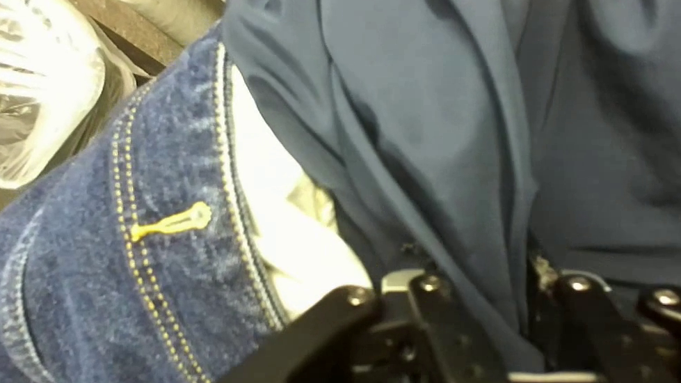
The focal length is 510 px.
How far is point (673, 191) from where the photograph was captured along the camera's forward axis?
0.468 ft

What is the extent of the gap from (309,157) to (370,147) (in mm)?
20

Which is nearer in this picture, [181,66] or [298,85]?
[298,85]

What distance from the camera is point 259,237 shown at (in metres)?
0.155

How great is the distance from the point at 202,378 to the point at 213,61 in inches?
4.04

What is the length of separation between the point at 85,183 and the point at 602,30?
0.170m

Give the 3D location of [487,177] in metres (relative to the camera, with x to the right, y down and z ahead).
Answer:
(0.036, -0.003, 0.123)

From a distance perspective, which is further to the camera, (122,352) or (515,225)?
(122,352)

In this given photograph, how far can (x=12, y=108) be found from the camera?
96.4 cm

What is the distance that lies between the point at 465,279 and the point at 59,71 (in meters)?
0.962

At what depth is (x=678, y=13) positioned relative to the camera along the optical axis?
12.1 cm

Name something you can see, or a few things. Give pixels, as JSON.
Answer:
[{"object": "clear plastic-lined bin", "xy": [21, 76]}]

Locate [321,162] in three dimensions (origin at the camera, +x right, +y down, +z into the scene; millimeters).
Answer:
(-5, -8, 143)

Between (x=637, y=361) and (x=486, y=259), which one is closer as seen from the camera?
(x=637, y=361)

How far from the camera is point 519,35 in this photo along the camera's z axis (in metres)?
0.122

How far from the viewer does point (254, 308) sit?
0.508ft

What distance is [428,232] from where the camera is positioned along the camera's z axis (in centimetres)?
12.7

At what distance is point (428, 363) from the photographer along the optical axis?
0.326ft
